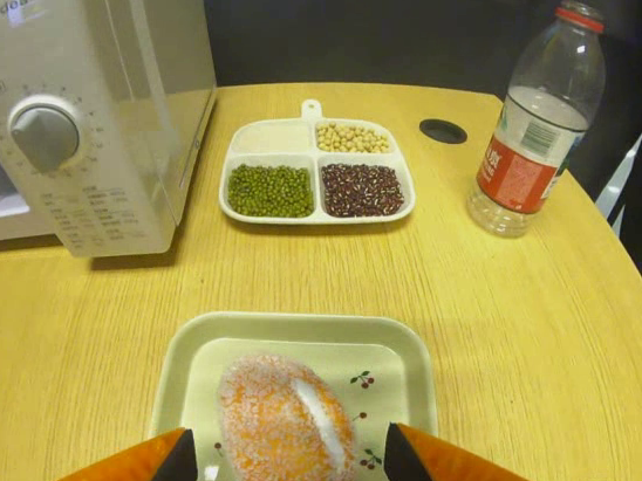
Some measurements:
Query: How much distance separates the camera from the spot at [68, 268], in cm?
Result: About 25.0 centimetres.
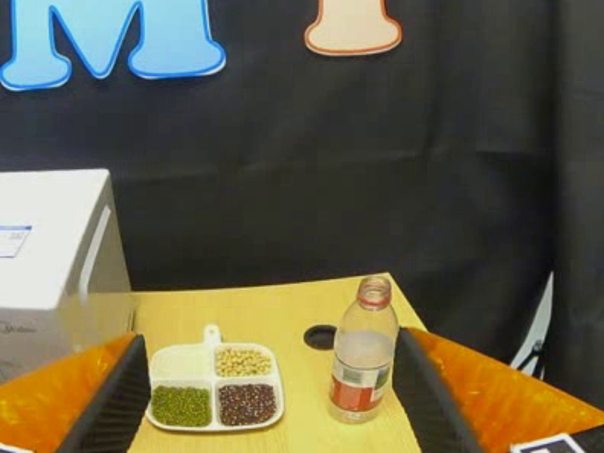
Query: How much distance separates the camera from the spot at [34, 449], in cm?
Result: About 8.2 centimetres.
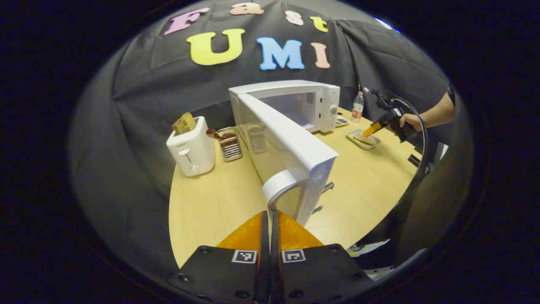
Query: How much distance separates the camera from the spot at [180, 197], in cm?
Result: About 37.2 centimetres.
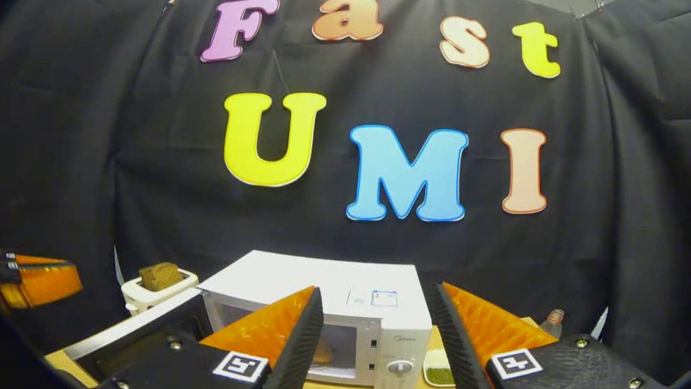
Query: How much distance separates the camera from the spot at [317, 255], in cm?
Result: About 79.0 centimetres.
